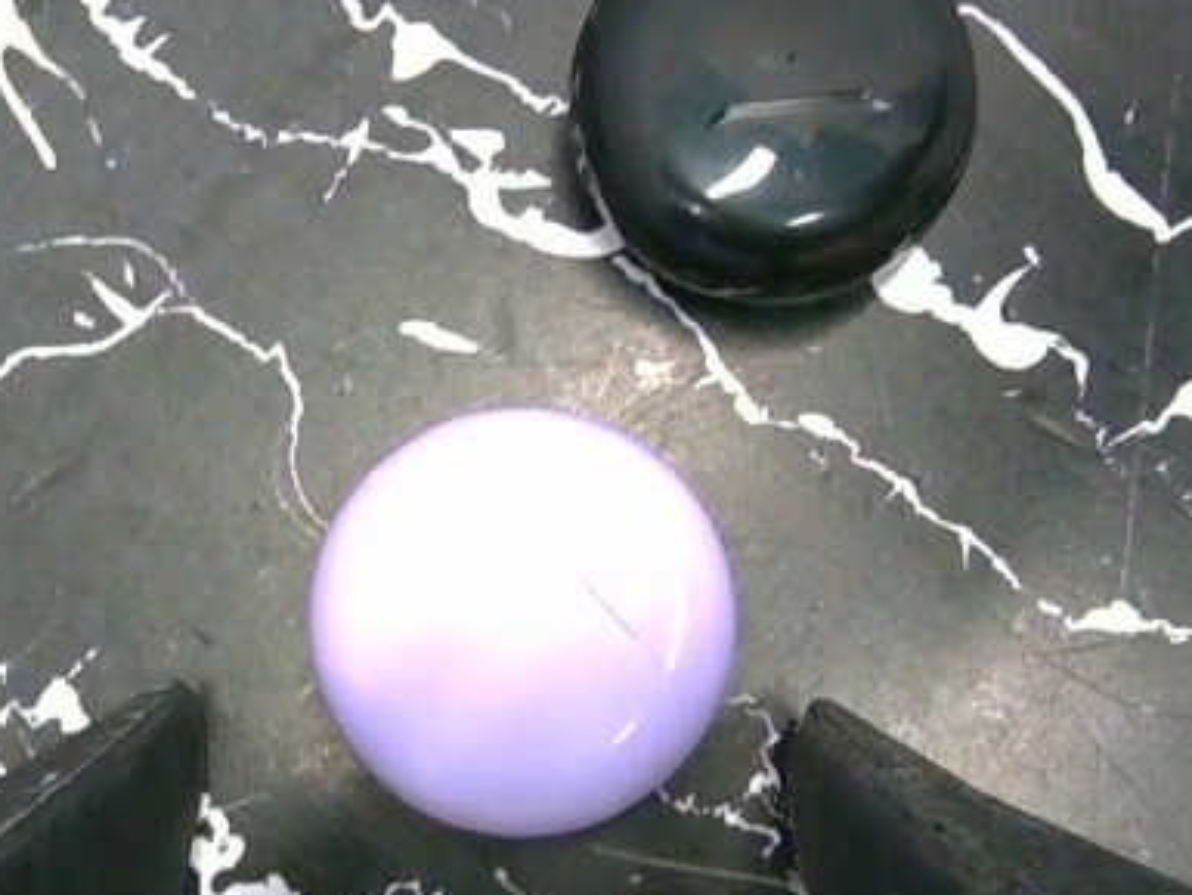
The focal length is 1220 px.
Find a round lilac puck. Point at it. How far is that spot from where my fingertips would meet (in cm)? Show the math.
Where the fingertips would meet: pixel (489, 732), depth ≈ 14.9 cm
Round lilac puck: pixel (521, 617), depth ≈ 13.3 cm
Forward = object depth − fingertip depth = 13.3 − 14.9 = -1.6 cm
Right of the fingertips ≈ 0.4 cm
Down from the fingertips ≈ -1.5 cm
Total distance = √(forward² + right² + down²) = √((-1.6)² + 0.4² + (-1.5)²) = 2.2 cm
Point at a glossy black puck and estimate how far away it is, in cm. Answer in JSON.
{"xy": [775, 51], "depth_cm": 13.8}
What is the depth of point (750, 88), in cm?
13.8
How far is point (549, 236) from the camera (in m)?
0.159
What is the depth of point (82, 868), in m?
0.111
